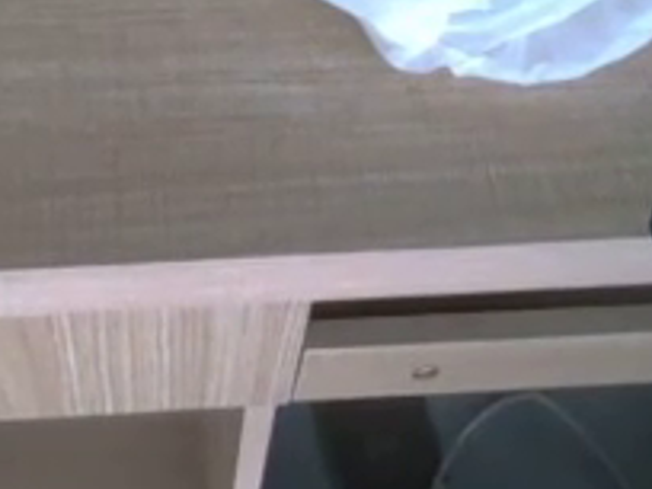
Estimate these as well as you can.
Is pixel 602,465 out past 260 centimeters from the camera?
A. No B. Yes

A.

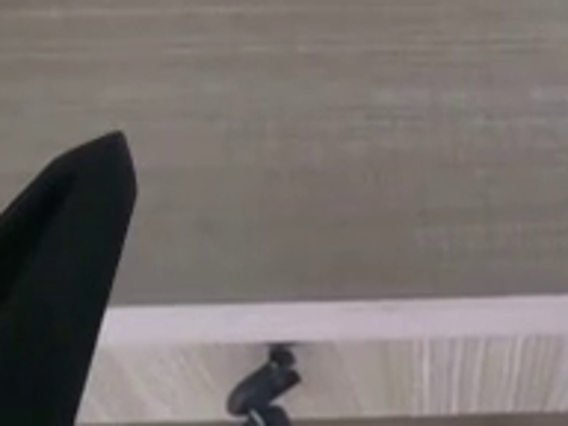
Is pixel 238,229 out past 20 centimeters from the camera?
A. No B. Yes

B.

